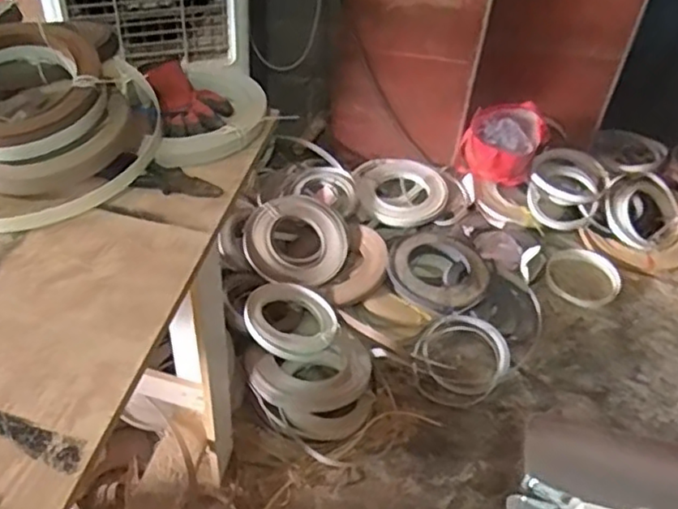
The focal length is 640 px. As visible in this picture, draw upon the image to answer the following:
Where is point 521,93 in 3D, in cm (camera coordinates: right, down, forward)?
(58.9, -52.9, 221.1)

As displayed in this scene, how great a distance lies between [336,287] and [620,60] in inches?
45.70

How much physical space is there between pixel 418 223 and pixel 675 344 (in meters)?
0.777

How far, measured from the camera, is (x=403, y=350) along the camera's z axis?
173.9cm

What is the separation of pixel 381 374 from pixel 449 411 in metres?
0.188

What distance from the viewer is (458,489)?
1.500m

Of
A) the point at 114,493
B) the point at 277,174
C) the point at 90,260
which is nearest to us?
the point at 90,260

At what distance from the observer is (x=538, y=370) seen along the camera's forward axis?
1.717 metres

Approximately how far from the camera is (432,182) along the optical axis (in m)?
2.232

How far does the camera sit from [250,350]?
1692 mm

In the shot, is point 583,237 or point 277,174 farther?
point 277,174

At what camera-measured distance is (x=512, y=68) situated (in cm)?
215.9

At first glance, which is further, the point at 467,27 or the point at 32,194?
the point at 467,27

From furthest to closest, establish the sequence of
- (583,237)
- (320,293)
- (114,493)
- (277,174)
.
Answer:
(277,174) → (583,237) → (320,293) → (114,493)

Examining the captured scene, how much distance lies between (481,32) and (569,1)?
28.5cm

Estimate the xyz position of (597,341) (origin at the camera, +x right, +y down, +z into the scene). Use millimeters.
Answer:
(688, 235, 1837)

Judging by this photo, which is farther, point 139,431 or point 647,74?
point 647,74

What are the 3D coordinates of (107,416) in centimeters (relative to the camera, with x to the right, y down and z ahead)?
(-22.6, 15.9, 60.0)

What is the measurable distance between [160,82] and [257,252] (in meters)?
0.940

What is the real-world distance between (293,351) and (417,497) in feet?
1.538

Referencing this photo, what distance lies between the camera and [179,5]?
204.2 centimetres

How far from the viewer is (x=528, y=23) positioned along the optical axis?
2093mm

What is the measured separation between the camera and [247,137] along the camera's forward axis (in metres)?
0.962
